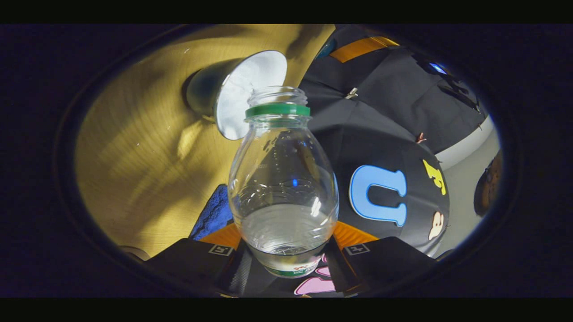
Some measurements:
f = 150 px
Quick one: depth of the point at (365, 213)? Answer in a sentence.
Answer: Its depth is about 40.6 cm.
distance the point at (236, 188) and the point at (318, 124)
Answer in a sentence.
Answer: I'd say 44.4 cm.
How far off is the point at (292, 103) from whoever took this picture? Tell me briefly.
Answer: Estimated at 7.0 cm.
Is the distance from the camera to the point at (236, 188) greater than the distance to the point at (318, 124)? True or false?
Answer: false
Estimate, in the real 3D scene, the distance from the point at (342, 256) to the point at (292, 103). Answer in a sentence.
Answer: That's roughly 10.3 cm.
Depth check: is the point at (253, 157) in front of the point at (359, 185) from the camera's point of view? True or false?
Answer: true
